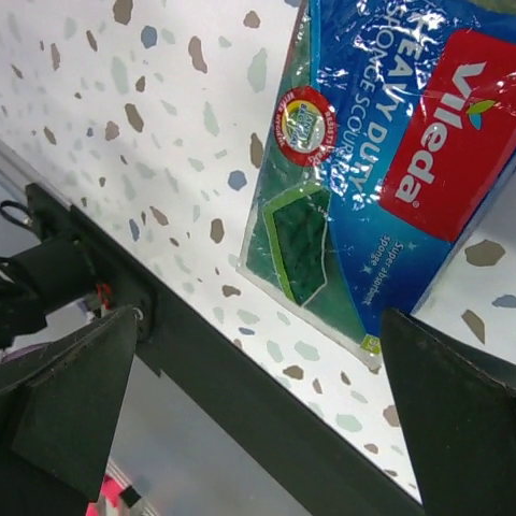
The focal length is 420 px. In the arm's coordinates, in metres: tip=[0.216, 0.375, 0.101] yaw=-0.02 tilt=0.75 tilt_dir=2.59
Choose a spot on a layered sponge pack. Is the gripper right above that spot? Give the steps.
Layered sponge pack: pixel (414, 102)
Going straight down, the gripper lands at: (299, 283)
Error right in the picture ~ 0.035 m
Error up in the picture ~ 0.072 m
Picture right, in the arm's axes = (cos(yaw), sin(yaw)) = (cos(-0.02), sin(-0.02)) = (1.000, -0.020)
Picture up, in the arm's axes = (-sin(yaw), cos(yaw)) = (0.020, 1.000)
Move = error right * picture right + error up * picture up = 0.035 * (1.000, -0.020) + 0.072 * (0.020, 1.000) = (0.036, 0.071) m
New position = tip + move = (0.216, 0.375) + (0.036, 0.071) = (0.252, 0.446) m
Distance to move = sqrt(0.036**2 + 0.071**2) = 0.080 m
Lined up (within 0.02 m)? 0.080 >= 0.02, so no
